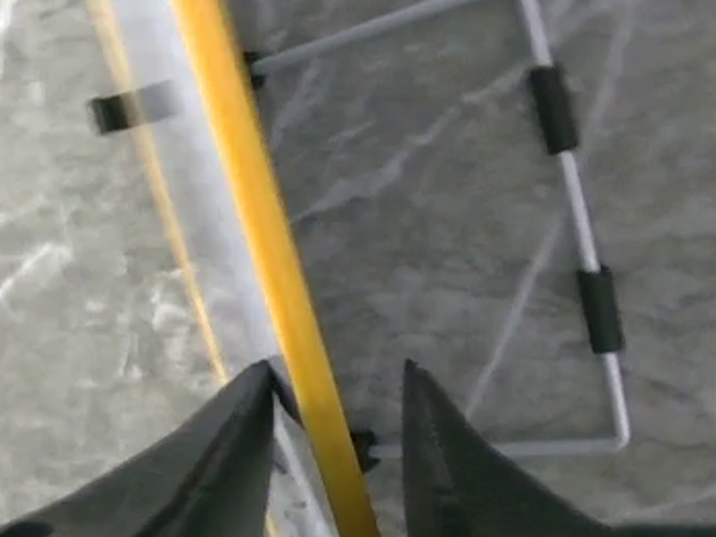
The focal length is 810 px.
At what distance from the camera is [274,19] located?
11.22 inches

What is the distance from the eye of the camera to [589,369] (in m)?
0.263

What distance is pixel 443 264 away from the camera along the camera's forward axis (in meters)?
0.279

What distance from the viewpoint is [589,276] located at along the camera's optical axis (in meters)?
0.251

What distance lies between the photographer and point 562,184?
250mm

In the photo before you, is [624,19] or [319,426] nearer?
[319,426]

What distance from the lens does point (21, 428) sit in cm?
44.4

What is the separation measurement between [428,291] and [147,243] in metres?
0.135

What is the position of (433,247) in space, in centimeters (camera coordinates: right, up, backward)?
(2.6, 0.7, -27.9)

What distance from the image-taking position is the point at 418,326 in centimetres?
29.1

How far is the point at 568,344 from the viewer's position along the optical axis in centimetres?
26.4

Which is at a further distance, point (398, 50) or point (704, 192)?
point (398, 50)

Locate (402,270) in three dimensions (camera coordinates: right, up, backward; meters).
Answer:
(0.016, -0.001, -0.288)

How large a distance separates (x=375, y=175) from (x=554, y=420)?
104mm

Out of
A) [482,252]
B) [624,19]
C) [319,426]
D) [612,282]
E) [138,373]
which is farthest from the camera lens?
[138,373]

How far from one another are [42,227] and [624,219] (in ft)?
0.883

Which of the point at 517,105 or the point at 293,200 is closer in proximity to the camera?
the point at 517,105

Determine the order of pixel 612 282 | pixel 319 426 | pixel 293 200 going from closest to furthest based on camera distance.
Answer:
pixel 319 426
pixel 612 282
pixel 293 200

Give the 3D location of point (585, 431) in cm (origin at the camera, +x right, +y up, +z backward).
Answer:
(7.6, -5.5, -26.9)

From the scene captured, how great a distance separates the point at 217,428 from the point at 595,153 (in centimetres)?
17.0

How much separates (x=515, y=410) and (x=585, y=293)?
0.053m

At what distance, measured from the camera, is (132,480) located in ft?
0.300

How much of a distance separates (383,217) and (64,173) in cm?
16.3
